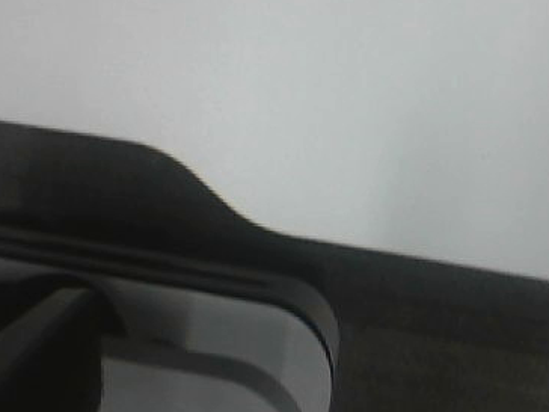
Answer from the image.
Is the spot at (493, 311) farther from the camera than the spot at (427, 0)? Reply YES or NO.
YES
Give me the direct distance from the spot at (493, 311) to the spot at (53, 132). (in centimeters) No need to be exact. Just the number.
74
How far is the spot at (540, 104) from where the picture was taken in centimeters? No need to be exact. Just the number.
26
For this photo, is the spot at (296, 135) or the spot at (410, 397) closer to the camera?
spot at (296, 135)
How far away does the spot at (53, 132) sit from the point where this was shot in centimeters? No need to be exact. Just the number.
29
What is the true 3D distance from the spot at (296, 135) to the spot at (540, 104) in centimeters? No need to be exact. Just the number.
9
camera to the spot at (77, 201) distance pls
(in centimeters) No need to be exact. Just the number.
101
